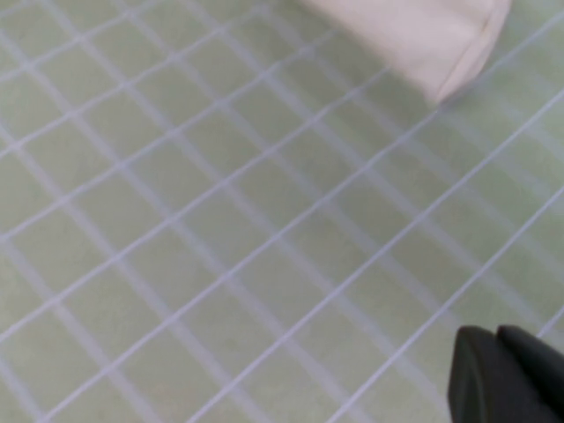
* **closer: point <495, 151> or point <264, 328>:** Point <264, 328>
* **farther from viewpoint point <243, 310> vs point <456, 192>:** Point <456, 192>
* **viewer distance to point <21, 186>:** 31.8 centimeters
